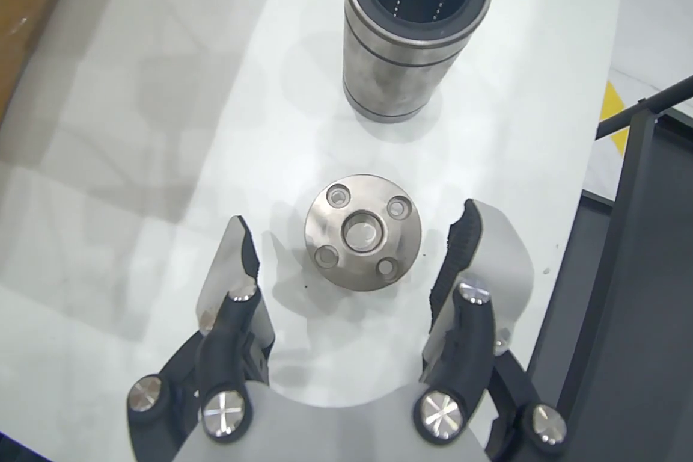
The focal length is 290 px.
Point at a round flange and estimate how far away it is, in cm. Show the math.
Pixel: (362, 224)
Endpoints: (305, 232), (421, 232)
Size in the image = 421 - 305 = 116 px
Actual size ≈ 5.2 cm
Depth = focal length · actual size / size in the image = 290 · 5.2 / 116 = 13.0 cm
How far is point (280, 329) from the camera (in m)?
0.159
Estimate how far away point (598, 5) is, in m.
0.163
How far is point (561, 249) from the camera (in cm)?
15.8
